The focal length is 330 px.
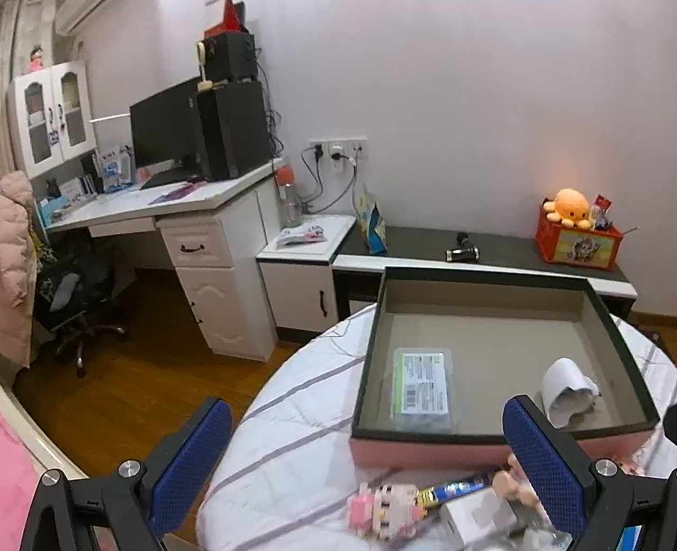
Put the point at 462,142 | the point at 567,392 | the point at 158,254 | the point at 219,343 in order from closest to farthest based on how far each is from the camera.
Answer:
the point at 567,392 → the point at 462,142 → the point at 219,343 → the point at 158,254

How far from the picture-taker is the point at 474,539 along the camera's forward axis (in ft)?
0.520

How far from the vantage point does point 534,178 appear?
1.120 metres

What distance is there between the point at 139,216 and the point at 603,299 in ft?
5.790

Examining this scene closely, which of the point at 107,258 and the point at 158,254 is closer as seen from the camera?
the point at 107,258

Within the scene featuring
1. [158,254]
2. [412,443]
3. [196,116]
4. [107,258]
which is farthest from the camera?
[158,254]

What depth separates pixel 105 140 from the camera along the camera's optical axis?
1644 millimetres

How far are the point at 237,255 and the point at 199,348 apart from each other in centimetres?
62.3

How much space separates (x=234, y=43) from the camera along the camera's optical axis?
3.137 feet

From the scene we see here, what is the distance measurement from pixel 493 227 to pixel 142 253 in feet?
7.283

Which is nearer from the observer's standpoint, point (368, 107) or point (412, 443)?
point (412, 443)

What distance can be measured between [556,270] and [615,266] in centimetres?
32.7

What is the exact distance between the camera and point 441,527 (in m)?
0.186

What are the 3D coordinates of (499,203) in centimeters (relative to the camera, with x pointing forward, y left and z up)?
(122.4, -66.0, 31.1)

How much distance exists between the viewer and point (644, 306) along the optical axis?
3.790 ft

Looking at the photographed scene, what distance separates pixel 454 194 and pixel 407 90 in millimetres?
469

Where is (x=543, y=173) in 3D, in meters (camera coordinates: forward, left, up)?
(1.097, -0.814, 0.435)

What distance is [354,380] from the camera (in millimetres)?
329

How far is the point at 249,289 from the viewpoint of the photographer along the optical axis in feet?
3.975

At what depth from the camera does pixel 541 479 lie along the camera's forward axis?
0.216 feet

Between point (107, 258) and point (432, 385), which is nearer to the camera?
point (432, 385)

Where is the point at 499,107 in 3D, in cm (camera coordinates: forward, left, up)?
(103.2, -59.6, 66.3)

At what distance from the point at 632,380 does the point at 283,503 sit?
1.142ft
